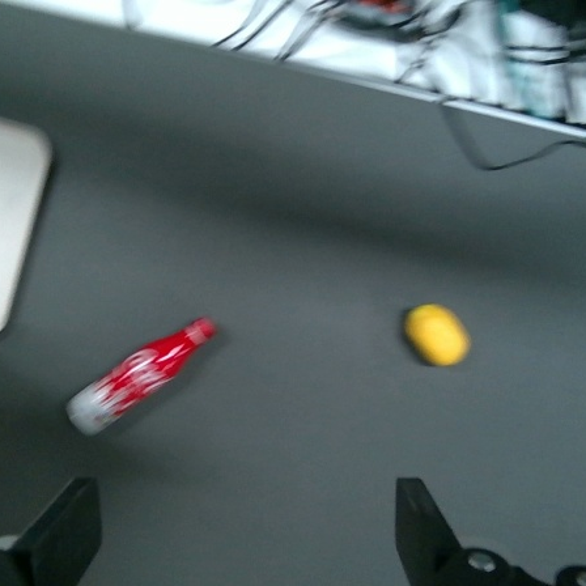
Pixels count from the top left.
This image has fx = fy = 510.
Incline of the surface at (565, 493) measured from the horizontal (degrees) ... 0
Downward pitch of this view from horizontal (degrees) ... 86
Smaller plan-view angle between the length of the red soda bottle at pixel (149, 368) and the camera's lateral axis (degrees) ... 36
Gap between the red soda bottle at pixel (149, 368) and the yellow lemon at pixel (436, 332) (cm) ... 23.3
